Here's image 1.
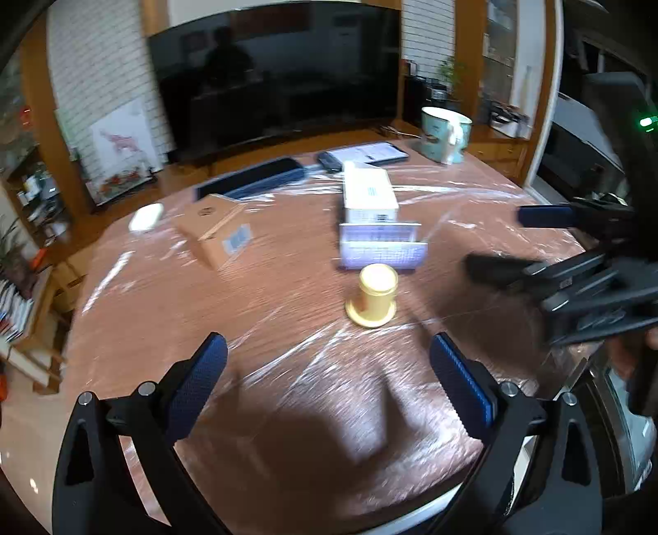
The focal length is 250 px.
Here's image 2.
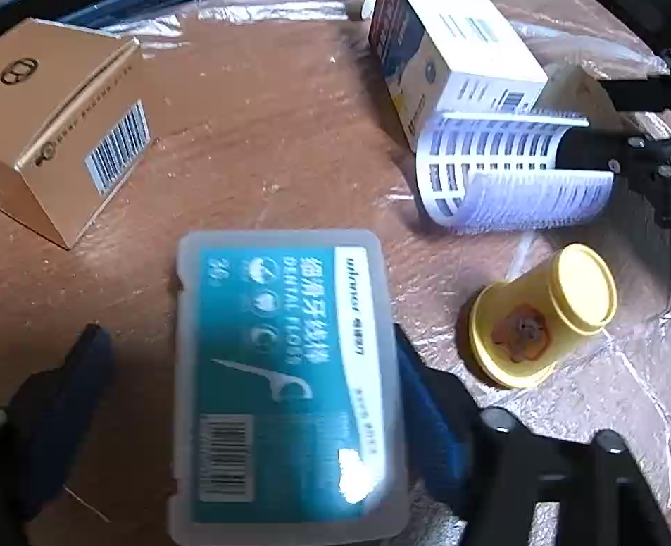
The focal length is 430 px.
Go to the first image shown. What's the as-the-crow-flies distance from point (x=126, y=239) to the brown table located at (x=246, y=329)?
~262 mm

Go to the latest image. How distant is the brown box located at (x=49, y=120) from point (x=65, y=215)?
~33 mm

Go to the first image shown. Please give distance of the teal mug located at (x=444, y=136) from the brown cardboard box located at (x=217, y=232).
~358 mm

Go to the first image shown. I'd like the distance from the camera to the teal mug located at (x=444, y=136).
~331 mm

